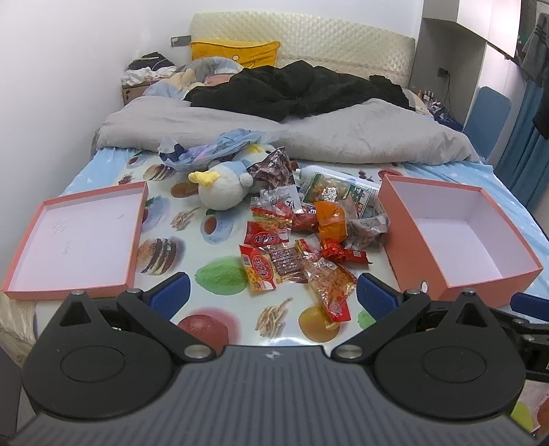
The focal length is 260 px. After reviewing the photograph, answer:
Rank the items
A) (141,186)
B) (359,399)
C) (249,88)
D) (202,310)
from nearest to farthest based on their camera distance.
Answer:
(359,399), (202,310), (141,186), (249,88)

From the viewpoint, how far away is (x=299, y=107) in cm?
80.8

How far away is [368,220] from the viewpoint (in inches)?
19.66

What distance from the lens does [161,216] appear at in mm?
534

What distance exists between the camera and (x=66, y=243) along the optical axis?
43.4cm

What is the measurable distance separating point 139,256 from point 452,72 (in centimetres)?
250.8

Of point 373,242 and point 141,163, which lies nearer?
point 373,242

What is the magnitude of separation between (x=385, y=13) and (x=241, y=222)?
6.918 ft

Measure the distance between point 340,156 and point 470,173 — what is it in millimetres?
625

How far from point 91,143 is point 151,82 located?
1.984 feet

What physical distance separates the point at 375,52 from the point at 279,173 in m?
1.799

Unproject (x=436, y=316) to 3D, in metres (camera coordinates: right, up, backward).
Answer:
(0.062, -0.039, -0.078)

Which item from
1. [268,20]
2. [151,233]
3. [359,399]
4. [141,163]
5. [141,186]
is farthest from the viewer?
[268,20]

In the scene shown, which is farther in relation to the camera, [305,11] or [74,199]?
[305,11]

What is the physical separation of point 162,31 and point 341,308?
227.4 centimetres

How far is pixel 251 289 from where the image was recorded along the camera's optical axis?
0.413 m

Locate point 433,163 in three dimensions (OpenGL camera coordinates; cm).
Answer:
(59.3, 19.3, -80.6)

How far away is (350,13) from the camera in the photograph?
148.1 cm

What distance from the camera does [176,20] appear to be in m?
1.508

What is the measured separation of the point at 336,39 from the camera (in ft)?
5.216

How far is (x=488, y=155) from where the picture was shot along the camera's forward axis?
136.9 cm

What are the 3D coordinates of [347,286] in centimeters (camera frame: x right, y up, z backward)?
(12.8, -12.5, -42.3)

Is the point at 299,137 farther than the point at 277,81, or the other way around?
the point at 277,81
